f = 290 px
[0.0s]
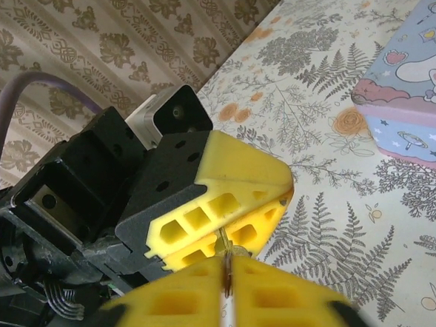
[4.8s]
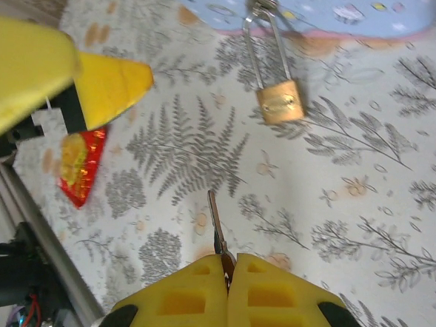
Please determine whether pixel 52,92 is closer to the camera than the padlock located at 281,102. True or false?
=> true
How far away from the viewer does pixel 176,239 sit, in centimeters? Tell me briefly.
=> About 24.8 cm.
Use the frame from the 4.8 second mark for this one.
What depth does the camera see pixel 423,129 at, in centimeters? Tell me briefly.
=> Depth: 14.8 cm.
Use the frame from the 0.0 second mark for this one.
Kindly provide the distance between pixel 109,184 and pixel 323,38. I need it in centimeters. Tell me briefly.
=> It's about 41.6 cm.
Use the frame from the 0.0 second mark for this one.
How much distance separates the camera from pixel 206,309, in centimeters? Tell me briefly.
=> It's 6.2 cm away.
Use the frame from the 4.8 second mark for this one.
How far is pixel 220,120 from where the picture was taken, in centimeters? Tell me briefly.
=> It's 23.8 cm away.
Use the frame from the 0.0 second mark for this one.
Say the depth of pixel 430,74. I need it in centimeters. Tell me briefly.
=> That's 19.9 cm.
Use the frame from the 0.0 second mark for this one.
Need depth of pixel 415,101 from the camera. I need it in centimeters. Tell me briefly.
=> Roughly 19.5 cm.
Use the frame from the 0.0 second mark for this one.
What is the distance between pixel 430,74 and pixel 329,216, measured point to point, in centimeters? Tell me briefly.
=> My estimate is 14.0 cm.
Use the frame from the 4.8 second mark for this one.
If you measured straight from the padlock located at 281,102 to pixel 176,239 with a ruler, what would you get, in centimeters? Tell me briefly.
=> That's roughly 14.4 cm.
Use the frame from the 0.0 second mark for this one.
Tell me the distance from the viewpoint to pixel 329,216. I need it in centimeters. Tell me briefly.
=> Pixel 329,216 sits about 26.8 cm away.
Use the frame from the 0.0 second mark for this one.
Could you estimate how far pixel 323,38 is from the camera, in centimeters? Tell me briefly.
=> Close to 43.4 cm.
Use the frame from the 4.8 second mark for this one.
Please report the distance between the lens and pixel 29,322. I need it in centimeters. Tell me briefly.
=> It's 37.2 cm away.
